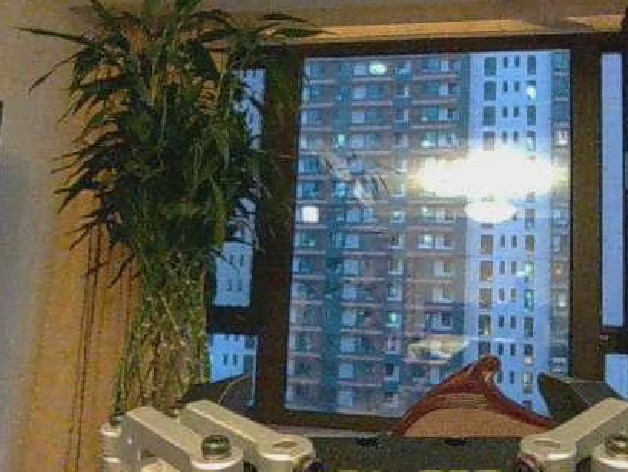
Q1. Point [128, 309] or point [142, 57]: which one is farther away from the camera? Use a full sentence.
A1. Out of point [128, 309] and point [142, 57], the one further from the camera is point [128, 309].

Q2. Between point [346, 129] and point [416, 143], how far is it (feet)? Roughly is fine. Tell me briefly.
A2. Straight-line distance, point [416, 143] to point [346, 129]: 1 ft.

Q3. Depth of point [528, 220] from the viewer (feet)? Roughly is fine. Use a full sentence.
A3. In camera coordinates, point [528, 220] has a depth of 8 ft.

Q4. What's the distance from my viewpoint to point [40, 354] (feet)? Roughly is fine. Use a full sentence.
A4. The distance from the camera to point [40, 354] is 8 ft.

Q5. Point [416, 143] closer than 18 ft to the lens?
A5. Yes

Q6. Compute the depth of point [346, 129] in camera coordinates. Report lengths in feet. Roughly is fine. Use a full sentence.
A6. The camera sees point [346, 129] at a depth of 9 ft.

Q7. How far does point [86, 391] lie from the point of view of this shot (feet)? Roughly is fine. Use a full sentence.
A7. Along the camera's viewing axis, point [86, 391] is 8 ft out.

